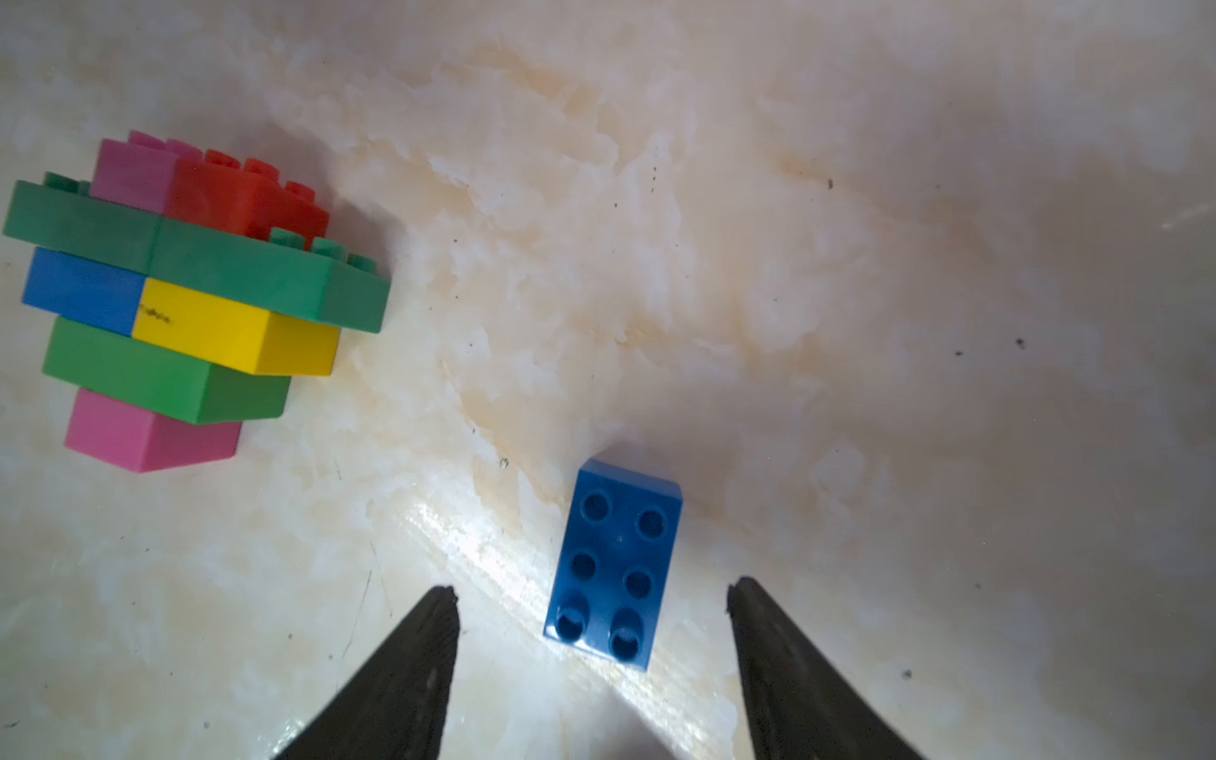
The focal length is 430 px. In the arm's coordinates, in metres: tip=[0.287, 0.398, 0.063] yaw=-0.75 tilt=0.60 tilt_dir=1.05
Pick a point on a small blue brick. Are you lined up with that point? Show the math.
Small blue brick: pixel (622, 524)
Spot straight below the gripper: (612, 570)
Offset right in the image ≈ 0.003 m
Offset up in the image ≈ 0.013 m
Image right, in the arm's axes = (cos(yaw), sin(yaw)) = (cos(-0.75), sin(-0.75)) = (0.732, -0.682)
Image up, in the arm's axes = (-sin(yaw), cos(yaw)) = (0.682, 0.732)
Move = offset right × image right + offset up × image up = 0.003 × (0.732, -0.682) + 0.013 × (0.682, 0.732) = (0.011, 0.007) m
Goal = tip + move = (0.287, 0.398) + (0.011, 0.007) = (0.298, 0.405) m
Distance to move = √(0.011² + 0.007²) = 0.013 m
Lined up (within 0.02 m)? 0.013 < 0.02, so yes
